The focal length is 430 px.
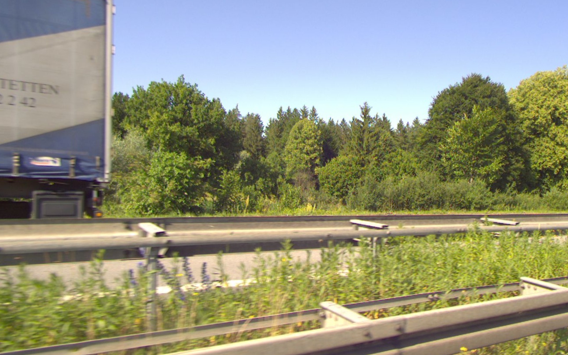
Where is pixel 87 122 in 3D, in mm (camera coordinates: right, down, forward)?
(-2962, -792, 6816)

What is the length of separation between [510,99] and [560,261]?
224 ft

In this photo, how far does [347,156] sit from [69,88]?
2329 inches

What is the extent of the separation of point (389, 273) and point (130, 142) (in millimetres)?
5157

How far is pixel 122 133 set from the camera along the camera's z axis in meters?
7.05

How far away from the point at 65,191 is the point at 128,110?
1.59 m

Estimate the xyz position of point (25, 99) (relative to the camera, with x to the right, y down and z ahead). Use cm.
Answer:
(-368, -107, 648)

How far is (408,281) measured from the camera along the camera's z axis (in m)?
3.43

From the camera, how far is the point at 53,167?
6598 mm

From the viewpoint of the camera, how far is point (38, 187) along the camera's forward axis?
6.64 metres

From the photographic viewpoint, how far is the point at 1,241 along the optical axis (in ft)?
8.68

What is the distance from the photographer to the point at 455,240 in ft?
15.5

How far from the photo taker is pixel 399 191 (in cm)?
2257

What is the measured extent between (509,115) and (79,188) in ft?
225

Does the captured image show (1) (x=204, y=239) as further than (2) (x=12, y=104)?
No

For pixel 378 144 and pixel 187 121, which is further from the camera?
pixel 378 144

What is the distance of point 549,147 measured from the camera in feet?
214

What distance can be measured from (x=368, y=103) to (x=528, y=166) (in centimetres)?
2779

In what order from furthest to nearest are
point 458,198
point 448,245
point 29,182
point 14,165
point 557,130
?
point 557,130 > point 458,198 > point 29,182 > point 14,165 > point 448,245

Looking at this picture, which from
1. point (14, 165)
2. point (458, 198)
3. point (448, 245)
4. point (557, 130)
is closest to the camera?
point (448, 245)

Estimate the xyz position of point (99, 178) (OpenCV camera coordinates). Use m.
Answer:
(-3.04, 0.03, 7.39)

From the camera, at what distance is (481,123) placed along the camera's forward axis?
2701 cm

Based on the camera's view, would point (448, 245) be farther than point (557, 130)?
No
